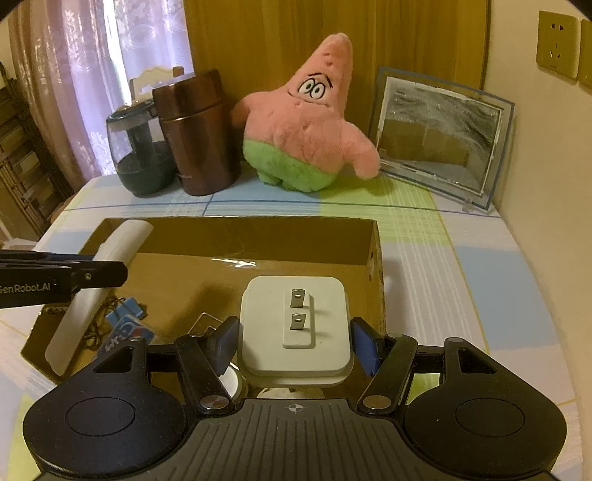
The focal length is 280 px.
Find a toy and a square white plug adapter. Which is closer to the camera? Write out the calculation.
Toy: pixel (299, 141), depth ≈ 33.1 cm
Square white plug adapter: pixel (295, 341), depth ≈ 11.4 cm
Comparison: 11.4 < 33.1
Answer: square white plug adapter
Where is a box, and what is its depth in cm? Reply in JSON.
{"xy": [194, 266], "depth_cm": 31.5}
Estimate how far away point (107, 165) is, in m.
1.411
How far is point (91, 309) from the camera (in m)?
0.156
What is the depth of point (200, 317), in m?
0.266
